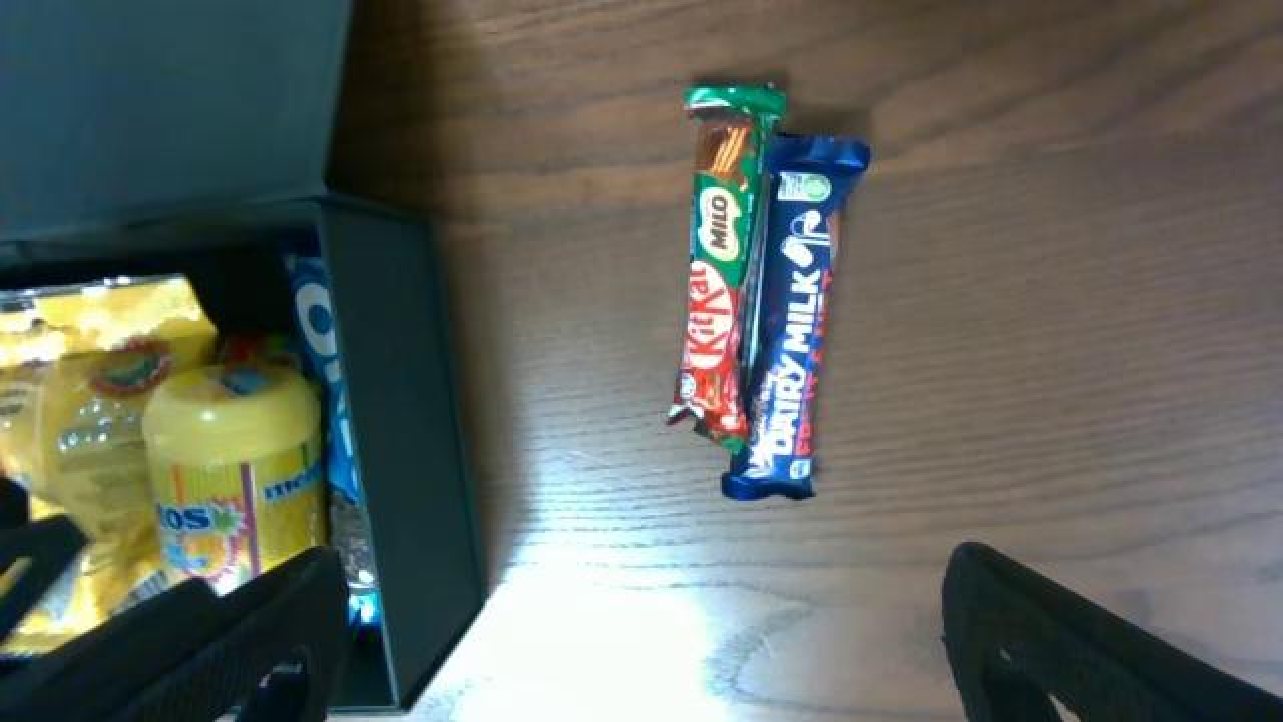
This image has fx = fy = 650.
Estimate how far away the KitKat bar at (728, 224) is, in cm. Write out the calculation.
True size ≈ 13.6 cm
Endpoints: (718, 439), (736, 87)
Apparent size = sqrt((736 - 718)^2 + (439 - 87)^2) = 352 px
Depth = focal length * true size / apparent size = 650 * 13.6 / 352 = 25.1 cm
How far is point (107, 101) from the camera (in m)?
0.236
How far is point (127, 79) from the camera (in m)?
0.238
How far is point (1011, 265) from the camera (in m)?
0.258
